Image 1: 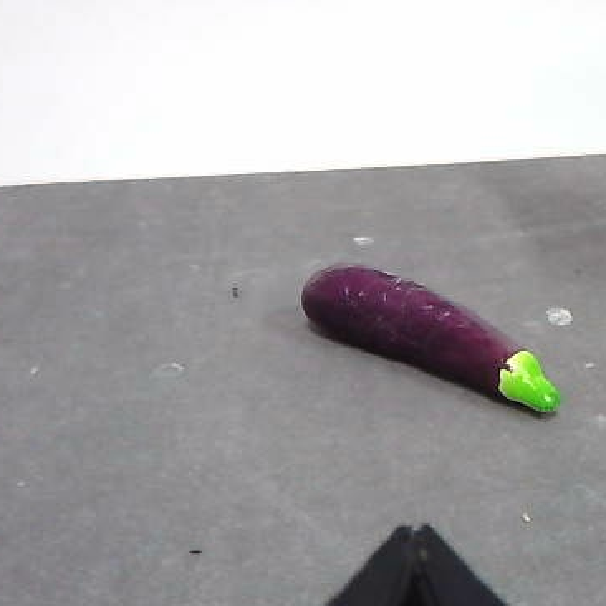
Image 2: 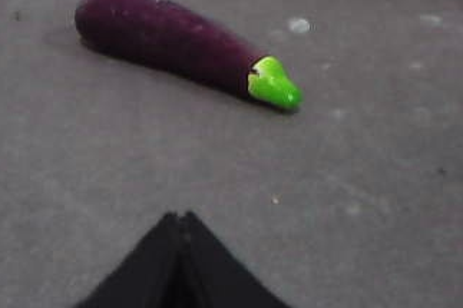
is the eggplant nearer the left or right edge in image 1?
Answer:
right
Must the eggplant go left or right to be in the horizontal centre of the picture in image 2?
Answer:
right
